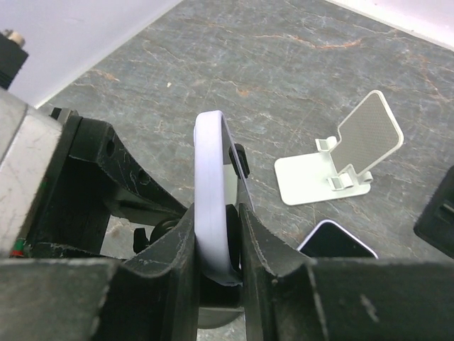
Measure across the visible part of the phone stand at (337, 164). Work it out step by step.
True size ≈ 15.1 cm
Opposite edges: (285, 203), (396, 122)
Size in pixels = √((396 - 285)² + (203 - 122)²) = 137 px
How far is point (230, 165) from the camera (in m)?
0.136
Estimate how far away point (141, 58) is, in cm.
49.7
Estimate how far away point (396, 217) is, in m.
0.326
